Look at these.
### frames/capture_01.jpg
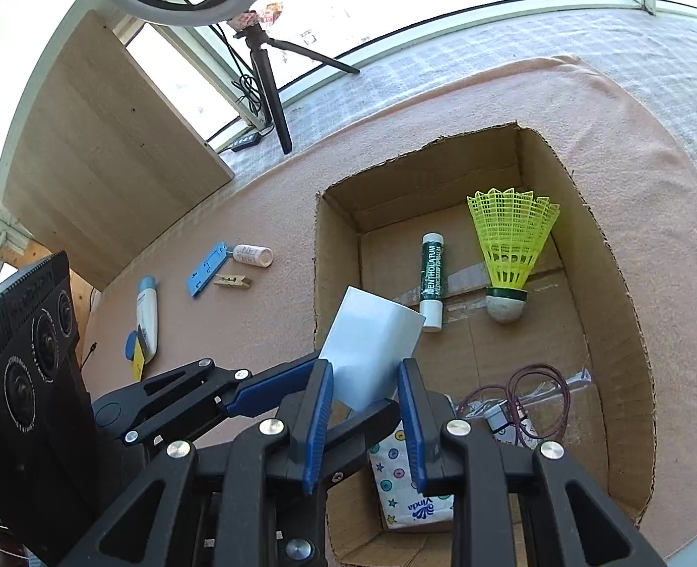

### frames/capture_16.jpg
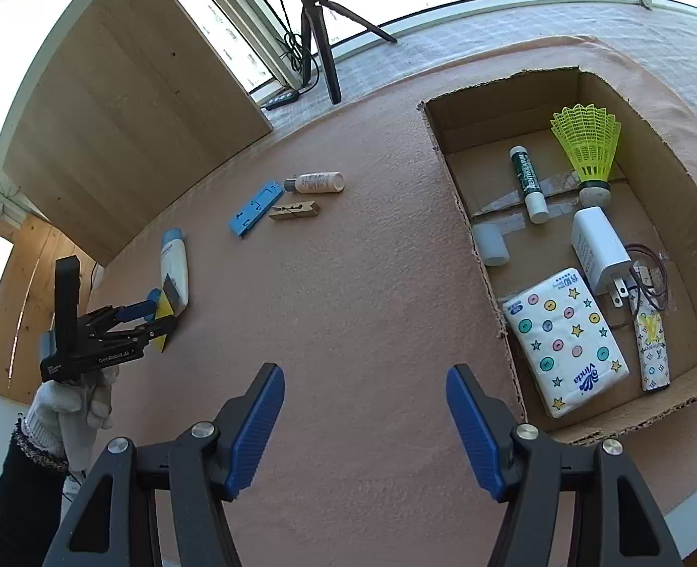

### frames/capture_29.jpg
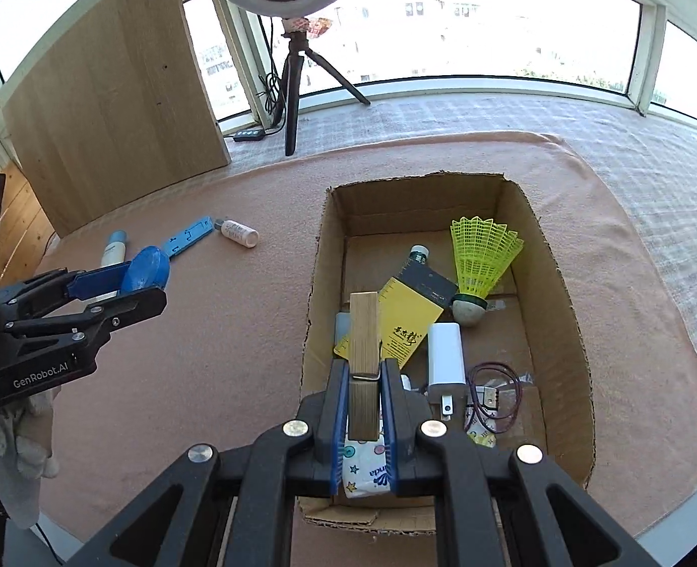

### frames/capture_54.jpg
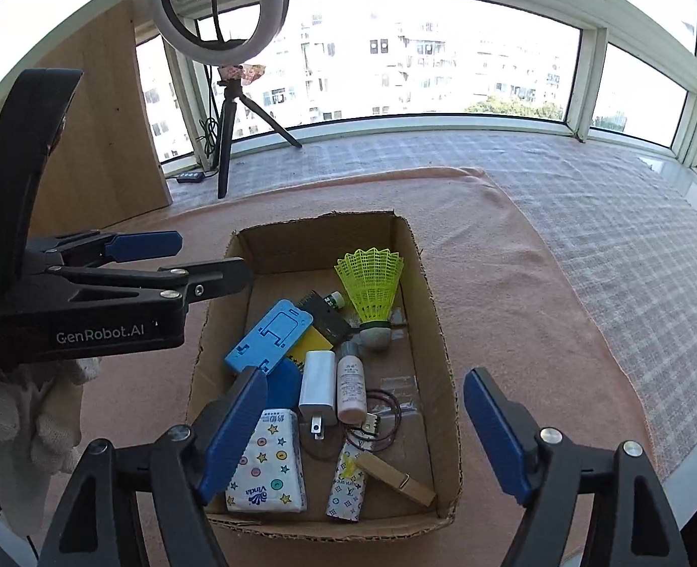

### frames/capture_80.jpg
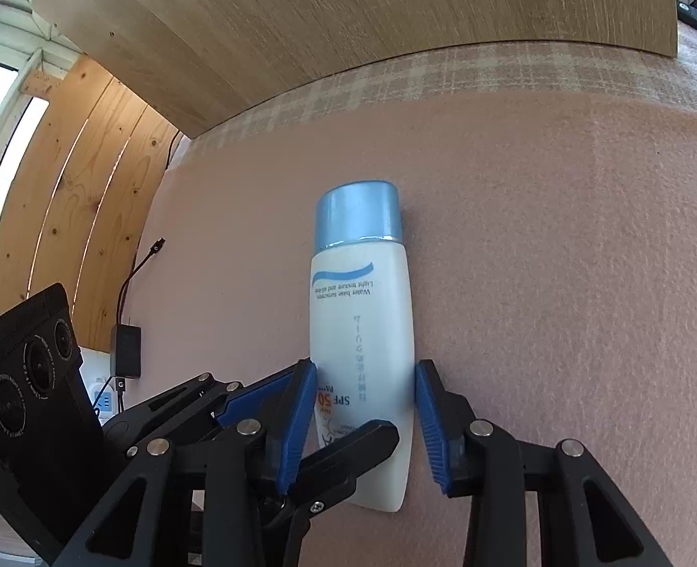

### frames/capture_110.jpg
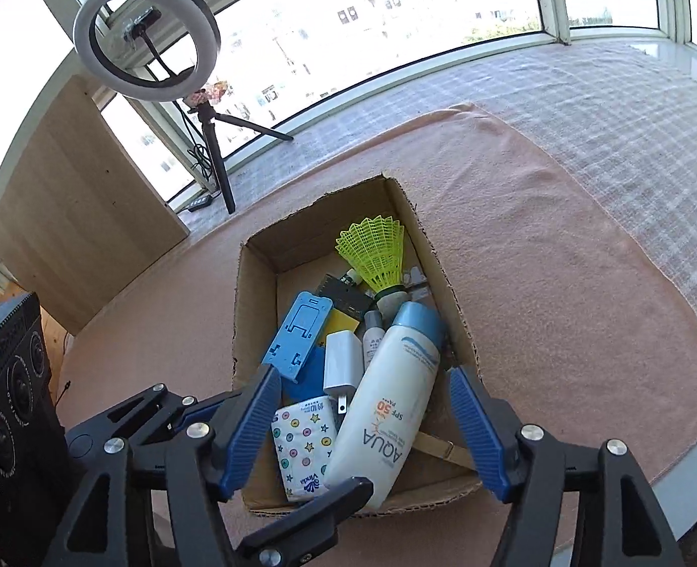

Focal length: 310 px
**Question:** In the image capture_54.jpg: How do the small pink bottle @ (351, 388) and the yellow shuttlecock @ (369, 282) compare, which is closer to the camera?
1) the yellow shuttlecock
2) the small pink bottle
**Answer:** 2) the small pink bottle

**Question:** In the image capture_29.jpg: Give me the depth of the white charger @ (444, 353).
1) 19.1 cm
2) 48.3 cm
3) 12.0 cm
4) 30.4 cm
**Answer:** 1) 19.1 cm

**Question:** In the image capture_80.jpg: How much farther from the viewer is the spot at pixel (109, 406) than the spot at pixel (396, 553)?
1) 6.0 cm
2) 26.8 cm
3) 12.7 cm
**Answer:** 2) 26.8 cm

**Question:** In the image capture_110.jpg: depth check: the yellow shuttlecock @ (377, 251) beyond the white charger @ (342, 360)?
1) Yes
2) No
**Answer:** 1) Yes

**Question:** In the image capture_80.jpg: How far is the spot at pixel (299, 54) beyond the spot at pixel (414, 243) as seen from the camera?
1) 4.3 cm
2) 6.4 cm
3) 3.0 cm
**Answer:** 2) 6.4 cm

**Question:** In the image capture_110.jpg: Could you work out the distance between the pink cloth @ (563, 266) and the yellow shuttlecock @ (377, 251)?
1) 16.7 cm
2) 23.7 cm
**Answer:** 1) 16.7 cm

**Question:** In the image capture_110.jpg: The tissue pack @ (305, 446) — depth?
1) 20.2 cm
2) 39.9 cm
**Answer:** 1) 20.2 cm

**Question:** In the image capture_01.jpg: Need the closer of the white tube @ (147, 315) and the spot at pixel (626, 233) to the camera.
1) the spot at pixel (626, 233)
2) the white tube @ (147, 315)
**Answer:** 1) the spot at pixel (626, 233)

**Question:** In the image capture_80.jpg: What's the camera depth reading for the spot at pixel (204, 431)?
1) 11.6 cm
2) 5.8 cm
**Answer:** 1) 11.6 cm

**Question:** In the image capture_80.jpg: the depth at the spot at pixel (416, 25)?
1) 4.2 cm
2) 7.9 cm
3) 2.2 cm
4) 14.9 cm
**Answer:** 4) 14.9 cm

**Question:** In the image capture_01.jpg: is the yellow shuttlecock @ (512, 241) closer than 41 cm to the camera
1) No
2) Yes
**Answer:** 2) Yes

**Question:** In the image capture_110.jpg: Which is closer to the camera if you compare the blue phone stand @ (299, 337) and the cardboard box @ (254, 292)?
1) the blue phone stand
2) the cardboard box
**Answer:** 1) the blue phone stand

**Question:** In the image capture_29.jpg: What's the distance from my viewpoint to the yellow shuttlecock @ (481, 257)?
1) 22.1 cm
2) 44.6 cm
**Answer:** 1) 22.1 cm

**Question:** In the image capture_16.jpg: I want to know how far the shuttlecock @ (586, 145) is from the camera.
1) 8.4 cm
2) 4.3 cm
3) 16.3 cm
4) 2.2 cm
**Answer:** 3) 16.3 cm

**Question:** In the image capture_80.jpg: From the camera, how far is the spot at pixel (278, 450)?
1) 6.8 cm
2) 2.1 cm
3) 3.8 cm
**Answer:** 1) 6.8 cm

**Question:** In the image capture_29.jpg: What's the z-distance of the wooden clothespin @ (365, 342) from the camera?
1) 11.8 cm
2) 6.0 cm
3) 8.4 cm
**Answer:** 1) 11.8 cm

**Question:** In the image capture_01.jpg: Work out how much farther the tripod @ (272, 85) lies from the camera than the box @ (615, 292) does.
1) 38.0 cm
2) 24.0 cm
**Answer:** 2) 24.0 cm

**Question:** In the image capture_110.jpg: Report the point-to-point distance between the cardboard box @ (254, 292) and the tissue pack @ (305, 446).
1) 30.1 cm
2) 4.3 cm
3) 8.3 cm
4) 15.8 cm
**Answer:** 4) 15.8 cm

